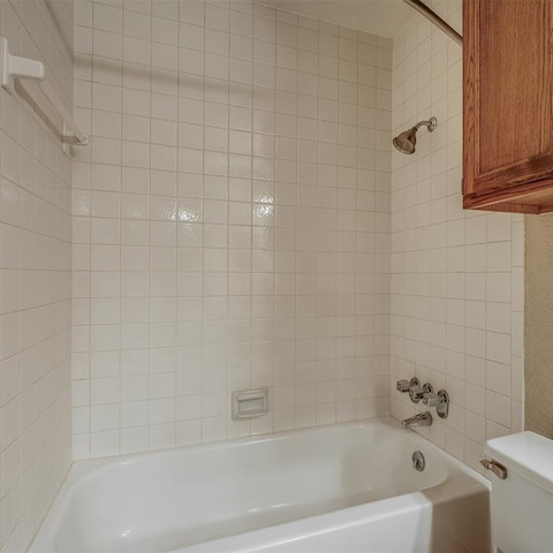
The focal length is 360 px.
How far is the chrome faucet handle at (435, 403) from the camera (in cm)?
151.5
